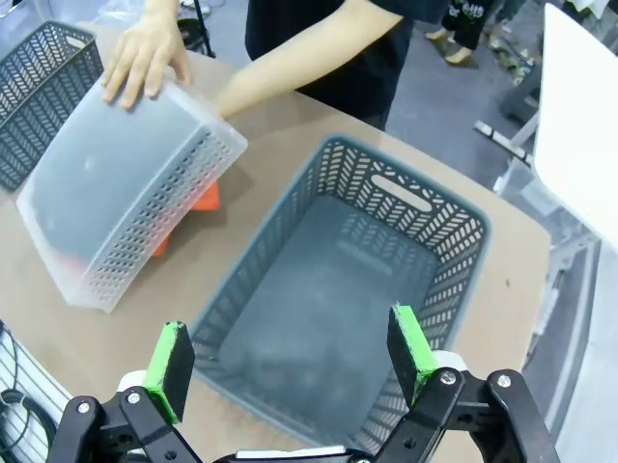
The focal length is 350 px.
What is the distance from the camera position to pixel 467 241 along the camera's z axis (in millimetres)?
405

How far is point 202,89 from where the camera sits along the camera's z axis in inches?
22.23

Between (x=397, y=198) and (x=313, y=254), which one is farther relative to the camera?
(x=313, y=254)

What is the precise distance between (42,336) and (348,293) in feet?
1.440

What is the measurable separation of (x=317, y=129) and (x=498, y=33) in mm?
2795

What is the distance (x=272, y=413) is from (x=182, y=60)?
1.326ft

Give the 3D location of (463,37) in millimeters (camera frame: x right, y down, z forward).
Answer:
(1015, -1341, 1887)

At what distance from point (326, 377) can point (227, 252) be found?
20.6 cm

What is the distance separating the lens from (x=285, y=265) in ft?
1.495

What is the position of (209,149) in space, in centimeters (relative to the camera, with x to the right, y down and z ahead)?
(-9.9, -9.1, 33.5)

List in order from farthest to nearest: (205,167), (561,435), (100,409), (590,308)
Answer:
(590,308)
(561,435)
(205,167)
(100,409)

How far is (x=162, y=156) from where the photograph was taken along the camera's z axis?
327mm

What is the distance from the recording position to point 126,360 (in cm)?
39.2

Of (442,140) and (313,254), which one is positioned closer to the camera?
(313,254)

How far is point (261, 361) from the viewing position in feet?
1.337

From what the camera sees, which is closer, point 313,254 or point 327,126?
point 313,254

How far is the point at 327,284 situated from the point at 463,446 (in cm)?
29.4

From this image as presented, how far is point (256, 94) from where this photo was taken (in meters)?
0.431

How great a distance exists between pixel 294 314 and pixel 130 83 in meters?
0.338

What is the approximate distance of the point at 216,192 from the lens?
1.393 ft

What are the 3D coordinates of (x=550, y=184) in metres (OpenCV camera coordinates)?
(0.478, -0.111, 0.574)

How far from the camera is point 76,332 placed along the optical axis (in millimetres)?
396

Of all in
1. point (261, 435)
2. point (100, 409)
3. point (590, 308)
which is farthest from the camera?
point (590, 308)
